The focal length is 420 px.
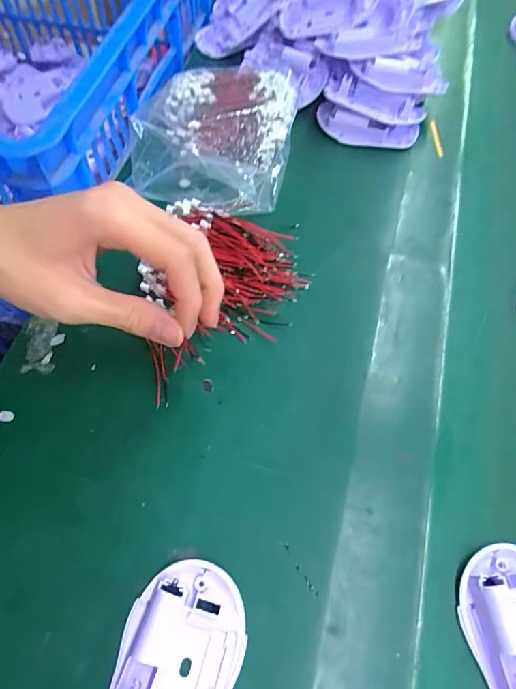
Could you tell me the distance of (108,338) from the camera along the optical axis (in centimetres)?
30.5

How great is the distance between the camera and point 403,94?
40.4cm

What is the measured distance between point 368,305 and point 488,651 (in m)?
0.23

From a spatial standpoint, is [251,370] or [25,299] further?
[251,370]

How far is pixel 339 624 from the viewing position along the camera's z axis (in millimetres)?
218

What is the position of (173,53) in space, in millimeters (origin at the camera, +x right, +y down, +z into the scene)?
(-95, -326, 498)

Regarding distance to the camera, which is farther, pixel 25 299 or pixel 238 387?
pixel 238 387

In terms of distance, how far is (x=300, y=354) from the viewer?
0.30 m

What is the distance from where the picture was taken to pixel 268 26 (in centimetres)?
46.3

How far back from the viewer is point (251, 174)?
38.4cm

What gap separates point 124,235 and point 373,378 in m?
0.19

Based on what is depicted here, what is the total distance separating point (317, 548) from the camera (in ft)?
0.78

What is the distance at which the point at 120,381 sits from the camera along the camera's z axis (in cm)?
29.4

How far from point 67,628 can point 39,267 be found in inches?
7.65

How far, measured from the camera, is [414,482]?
0.849ft

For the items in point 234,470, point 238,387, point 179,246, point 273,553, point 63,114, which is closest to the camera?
point 179,246

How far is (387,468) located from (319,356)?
90 millimetres

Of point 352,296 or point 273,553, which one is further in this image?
point 352,296

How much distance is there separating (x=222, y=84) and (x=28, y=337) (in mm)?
288

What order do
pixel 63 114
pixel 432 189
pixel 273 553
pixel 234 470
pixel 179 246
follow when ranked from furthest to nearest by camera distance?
pixel 432 189 > pixel 63 114 > pixel 234 470 > pixel 273 553 > pixel 179 246

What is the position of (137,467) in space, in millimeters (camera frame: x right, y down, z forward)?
(-78, 79, 264)

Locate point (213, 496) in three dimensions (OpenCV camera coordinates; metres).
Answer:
(-0.028, 0.094, 0.254)

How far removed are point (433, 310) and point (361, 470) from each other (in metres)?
0.14
